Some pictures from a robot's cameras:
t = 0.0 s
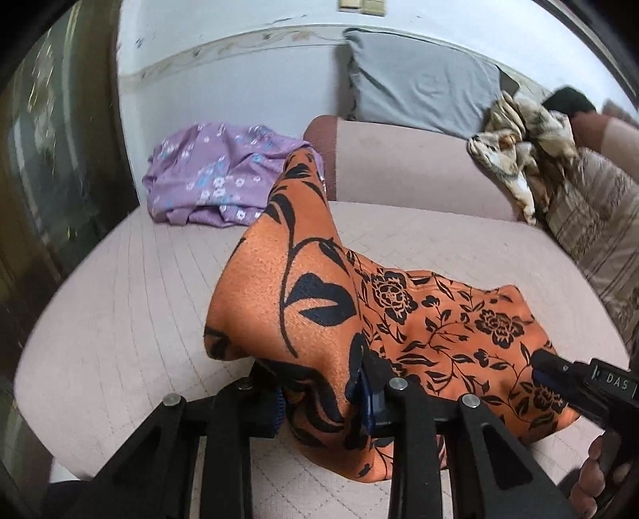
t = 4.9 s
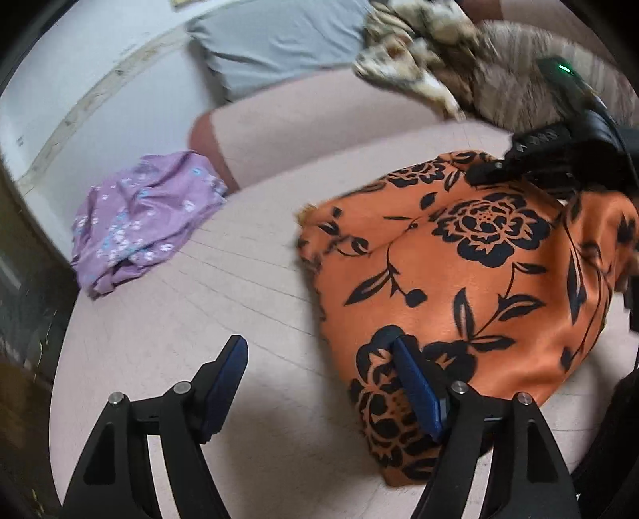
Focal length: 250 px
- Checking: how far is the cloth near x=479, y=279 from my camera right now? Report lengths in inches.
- The cloth near x=479, y=279 sits about 4.5 inches away.
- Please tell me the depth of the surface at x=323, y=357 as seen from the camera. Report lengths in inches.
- 8.3 inches or so.
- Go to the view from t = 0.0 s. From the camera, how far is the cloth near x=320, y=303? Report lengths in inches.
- Estimated at 3.0 inches.
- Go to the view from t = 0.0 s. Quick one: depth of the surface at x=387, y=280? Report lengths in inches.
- It's 12.8 inches away.
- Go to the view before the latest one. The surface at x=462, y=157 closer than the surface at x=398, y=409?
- no
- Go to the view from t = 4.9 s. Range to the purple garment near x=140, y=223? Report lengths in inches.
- Estimated at 15.6 inches.
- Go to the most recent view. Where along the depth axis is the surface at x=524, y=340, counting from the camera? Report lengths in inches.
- Roughly 3.2 inches.
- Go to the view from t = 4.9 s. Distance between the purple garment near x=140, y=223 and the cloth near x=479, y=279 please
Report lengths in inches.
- About 21.6 inches, straight-line.
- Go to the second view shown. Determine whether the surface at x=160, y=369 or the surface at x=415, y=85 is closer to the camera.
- The surface at x=160, y=369.
